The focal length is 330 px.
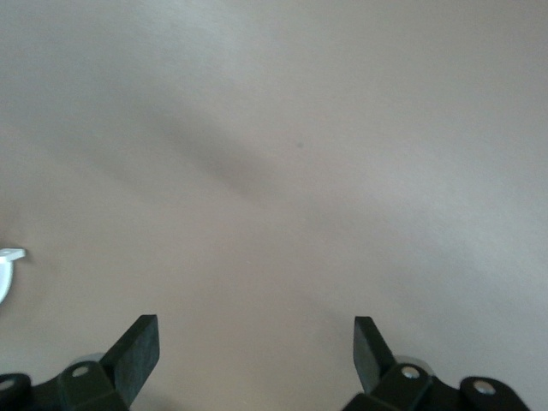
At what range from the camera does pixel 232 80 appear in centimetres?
28.8

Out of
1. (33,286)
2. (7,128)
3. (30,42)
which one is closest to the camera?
(30,42)

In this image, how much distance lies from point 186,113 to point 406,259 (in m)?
0.244

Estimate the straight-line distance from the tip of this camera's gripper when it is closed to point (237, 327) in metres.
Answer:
0.192

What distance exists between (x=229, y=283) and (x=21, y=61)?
28.1cm

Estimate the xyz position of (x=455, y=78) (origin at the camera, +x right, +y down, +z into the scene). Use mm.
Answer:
(148, -108, 272)

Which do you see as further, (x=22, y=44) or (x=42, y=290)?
(x=42, y=290)

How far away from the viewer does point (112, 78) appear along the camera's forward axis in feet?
0.972

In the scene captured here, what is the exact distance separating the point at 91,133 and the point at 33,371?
287mm

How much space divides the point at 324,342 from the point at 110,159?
0.277m

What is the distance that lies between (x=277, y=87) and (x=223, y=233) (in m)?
0.143

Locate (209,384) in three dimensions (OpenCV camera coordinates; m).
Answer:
(-0.074, 0.193, 0.363)

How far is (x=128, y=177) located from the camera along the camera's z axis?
0.316 m

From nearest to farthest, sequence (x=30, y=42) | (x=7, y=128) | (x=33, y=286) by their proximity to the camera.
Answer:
(x=30, y=42) < (x=7, y=128) < (x=33, y=286)

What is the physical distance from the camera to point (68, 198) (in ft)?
1.071

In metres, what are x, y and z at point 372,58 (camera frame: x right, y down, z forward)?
(0.080, -0.125, 0.274)

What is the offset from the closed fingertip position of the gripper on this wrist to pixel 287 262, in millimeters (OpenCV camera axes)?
(21, -11, 158)

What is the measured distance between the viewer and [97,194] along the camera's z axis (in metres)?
0.323

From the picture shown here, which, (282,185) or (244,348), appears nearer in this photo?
(282,185)

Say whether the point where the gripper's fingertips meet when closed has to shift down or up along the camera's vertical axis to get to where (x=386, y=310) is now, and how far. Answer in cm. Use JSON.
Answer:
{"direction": "down", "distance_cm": 3.7}

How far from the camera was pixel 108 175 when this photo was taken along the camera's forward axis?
1.042 ft

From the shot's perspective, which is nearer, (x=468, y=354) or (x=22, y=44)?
(x=22, y=44)

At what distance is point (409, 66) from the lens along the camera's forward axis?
273mm

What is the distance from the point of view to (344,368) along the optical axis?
0.344 meters

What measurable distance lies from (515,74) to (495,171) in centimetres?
7.9

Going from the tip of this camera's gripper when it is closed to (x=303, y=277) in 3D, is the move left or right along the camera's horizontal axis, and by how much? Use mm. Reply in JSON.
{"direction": "right", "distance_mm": 36}

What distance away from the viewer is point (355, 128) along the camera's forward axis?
0.945 feet
